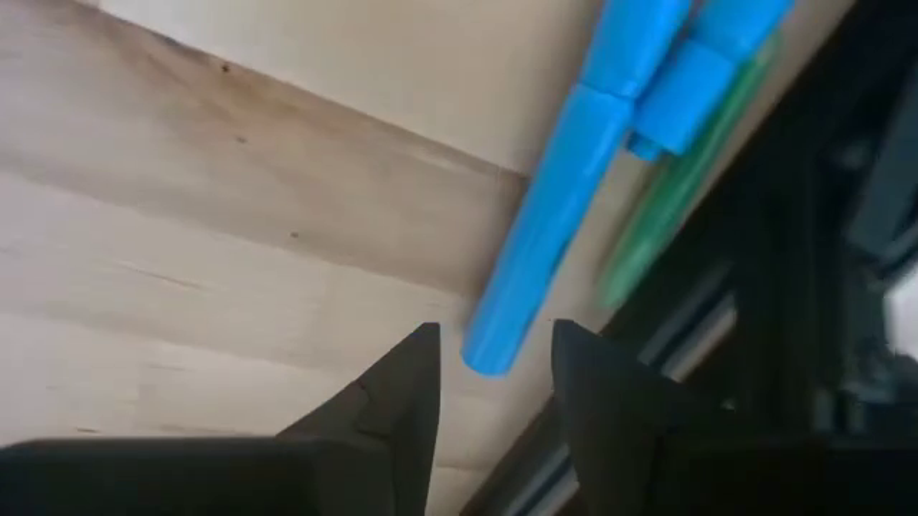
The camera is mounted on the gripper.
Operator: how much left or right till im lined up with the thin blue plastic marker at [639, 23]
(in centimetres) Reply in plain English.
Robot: Relative to the jaws, the side-to-side position of the thin blue plastic marker at [639, 23] is 2.9 cm to the right.
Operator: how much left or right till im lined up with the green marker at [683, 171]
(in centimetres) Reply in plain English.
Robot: Relative to the jaws, the side-to-side position of the green marker at [683, 171] is 5.6 cm to the right.
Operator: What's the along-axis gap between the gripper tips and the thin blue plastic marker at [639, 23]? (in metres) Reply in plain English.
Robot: The forward offset of the thin blue plastic marker at [639, 23] from the gripper's fingertips along the approach axis is 0.015 m.
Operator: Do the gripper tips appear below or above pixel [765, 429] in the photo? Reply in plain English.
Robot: In the photo, the gripper tips are above pixel [765, 429].
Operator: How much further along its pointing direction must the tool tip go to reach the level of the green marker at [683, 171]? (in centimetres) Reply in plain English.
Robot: The forward offset of the green marker at [683, 171] from the gripper's fingertips along the approach axis is 3.9 cm.
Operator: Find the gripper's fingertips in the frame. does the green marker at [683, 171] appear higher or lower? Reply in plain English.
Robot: In the frame, the green marker at [683, 171] appears higher than the gripper's fingertips.
